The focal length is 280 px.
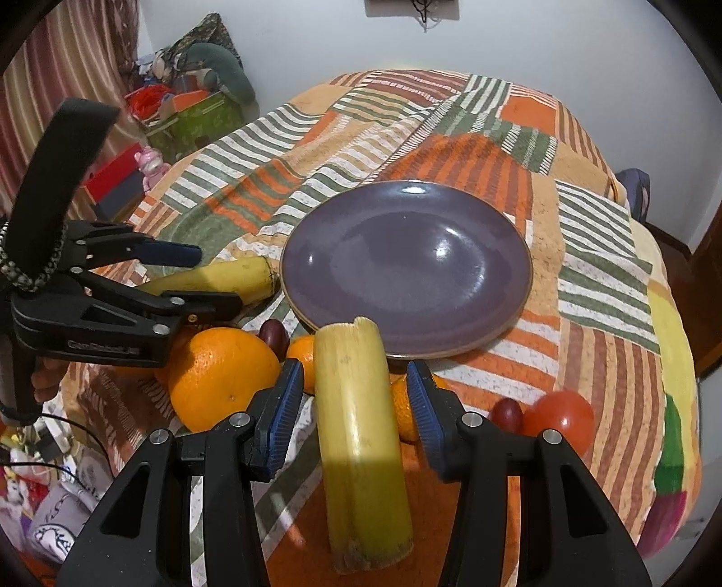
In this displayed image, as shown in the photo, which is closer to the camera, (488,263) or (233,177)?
(488,263)

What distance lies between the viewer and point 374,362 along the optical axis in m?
0.12

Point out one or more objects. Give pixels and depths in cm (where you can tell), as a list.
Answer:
- bed (604, 316)
- plate (406, 266): 20.6 cm

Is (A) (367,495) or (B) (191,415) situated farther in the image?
(B) (191,415)

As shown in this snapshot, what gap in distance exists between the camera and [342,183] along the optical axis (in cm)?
29.3

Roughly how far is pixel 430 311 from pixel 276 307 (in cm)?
10.8

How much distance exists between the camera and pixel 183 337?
130mm

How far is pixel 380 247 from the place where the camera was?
0.727ft

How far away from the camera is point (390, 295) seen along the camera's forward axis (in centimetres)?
19.2

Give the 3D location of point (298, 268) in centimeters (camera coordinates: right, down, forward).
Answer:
(-4.1, -2.3, 20.8)

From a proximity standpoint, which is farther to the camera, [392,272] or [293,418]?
[392,272]

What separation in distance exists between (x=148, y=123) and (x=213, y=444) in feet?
5.81

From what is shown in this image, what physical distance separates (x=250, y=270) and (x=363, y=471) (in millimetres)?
149

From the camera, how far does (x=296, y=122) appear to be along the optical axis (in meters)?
0.41

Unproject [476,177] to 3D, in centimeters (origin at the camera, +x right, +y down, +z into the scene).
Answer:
(14.3, -14.0, 27.8)

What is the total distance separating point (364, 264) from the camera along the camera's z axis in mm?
213

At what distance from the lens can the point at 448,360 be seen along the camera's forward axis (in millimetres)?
157

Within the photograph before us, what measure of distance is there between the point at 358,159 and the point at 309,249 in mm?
162
